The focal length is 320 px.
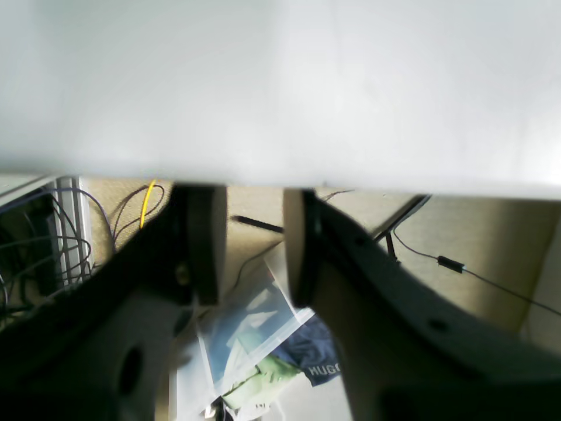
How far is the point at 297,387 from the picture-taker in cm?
96.4

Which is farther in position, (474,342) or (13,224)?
(13,224)

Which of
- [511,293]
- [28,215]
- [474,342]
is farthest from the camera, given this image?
[511,293]

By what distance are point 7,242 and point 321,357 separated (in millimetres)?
839

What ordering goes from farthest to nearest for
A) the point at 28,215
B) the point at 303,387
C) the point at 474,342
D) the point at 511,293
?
the point at 511,293, the point at 303,387, the point at 28,215, the point at 474,342

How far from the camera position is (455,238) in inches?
47.54

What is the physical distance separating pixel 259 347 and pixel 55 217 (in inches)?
21.63

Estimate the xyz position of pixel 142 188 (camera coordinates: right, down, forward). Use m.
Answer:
(-0.351, -0.056, 0.784)

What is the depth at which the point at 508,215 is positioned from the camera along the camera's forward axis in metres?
1.27

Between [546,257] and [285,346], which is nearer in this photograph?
[285,346]

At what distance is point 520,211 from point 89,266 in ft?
4.86

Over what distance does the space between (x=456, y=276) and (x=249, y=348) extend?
87.7cm

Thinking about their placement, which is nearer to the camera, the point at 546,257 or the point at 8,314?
the point at 8,314

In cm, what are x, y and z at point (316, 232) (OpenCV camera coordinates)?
(0.9, 0.6, 8.7)

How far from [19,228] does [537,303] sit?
6.185 feet

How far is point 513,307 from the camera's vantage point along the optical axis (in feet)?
4.67

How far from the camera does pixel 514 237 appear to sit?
1315mm

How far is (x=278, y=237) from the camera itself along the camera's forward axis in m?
0.96

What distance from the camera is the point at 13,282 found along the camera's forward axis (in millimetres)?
730

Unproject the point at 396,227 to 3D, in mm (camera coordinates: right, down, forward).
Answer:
(380, 55, 1096)

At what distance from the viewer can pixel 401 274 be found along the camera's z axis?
72mm

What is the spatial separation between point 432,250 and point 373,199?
0.34 metres

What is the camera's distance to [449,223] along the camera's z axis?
1.18 meters
